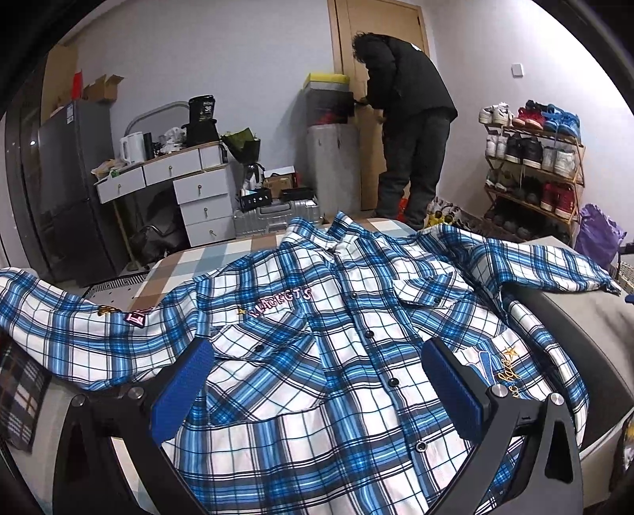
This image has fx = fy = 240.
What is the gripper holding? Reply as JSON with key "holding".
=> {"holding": null}
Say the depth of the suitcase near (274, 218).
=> 1.21 m
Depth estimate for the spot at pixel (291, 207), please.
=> 1.19 m
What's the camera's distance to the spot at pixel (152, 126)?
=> 1.25 m
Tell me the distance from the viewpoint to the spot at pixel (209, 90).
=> 1.24 m
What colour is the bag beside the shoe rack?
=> Purple
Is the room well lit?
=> Yes, the room is evenly and brightly lit.
